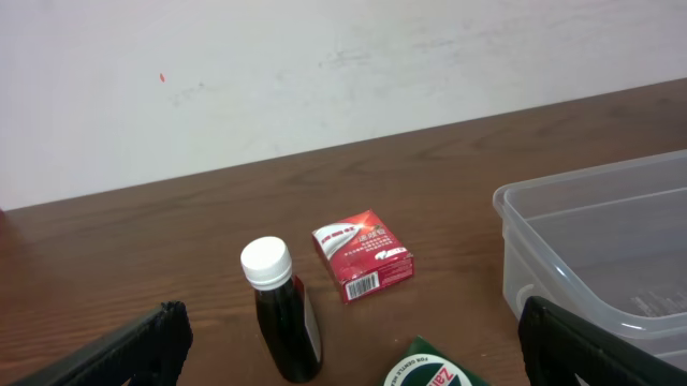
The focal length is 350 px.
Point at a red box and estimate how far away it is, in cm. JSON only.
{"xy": [366, 256], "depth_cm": 31.7}
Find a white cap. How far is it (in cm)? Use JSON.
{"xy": [265, 257], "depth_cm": 22.0}
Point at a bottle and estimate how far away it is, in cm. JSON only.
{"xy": [287, 322], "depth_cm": 23.1}
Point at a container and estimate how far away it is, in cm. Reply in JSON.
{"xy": [595, 220], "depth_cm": 27.9}
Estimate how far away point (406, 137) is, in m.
0.607
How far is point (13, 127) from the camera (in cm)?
53.9
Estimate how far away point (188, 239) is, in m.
0.441
